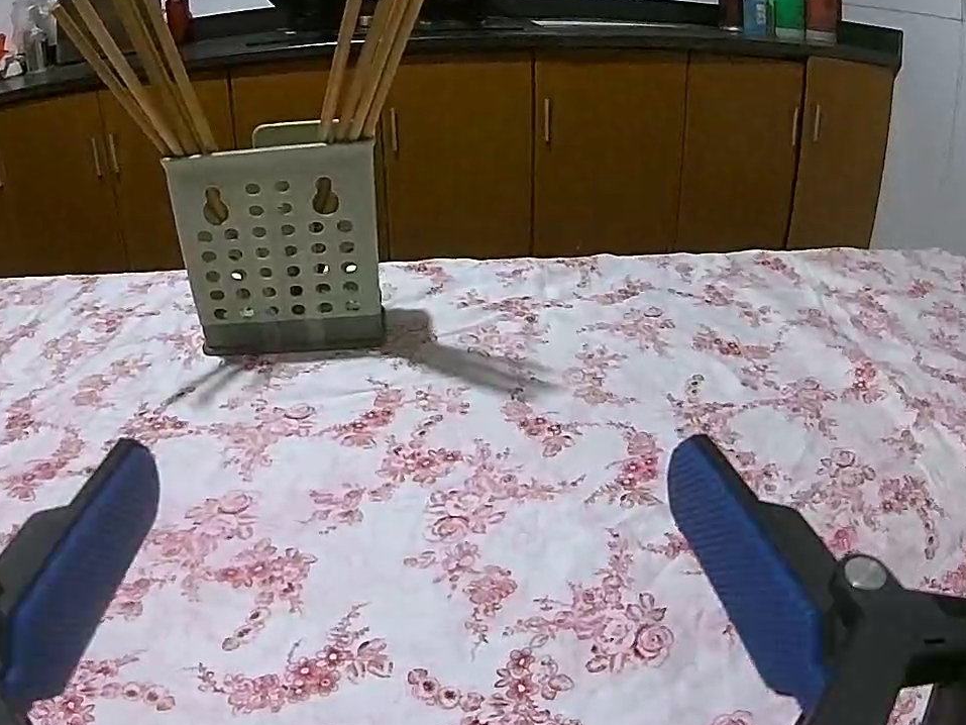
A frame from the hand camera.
Which vertical edge of the frame is not the closest one to the chopstick at pixel x=337, y=78, right or left?
Answer: Right
Should the camera swing right or left to bring the chopstick at pixel x=337, y=78 toward the centre of the view?
Answer: Left
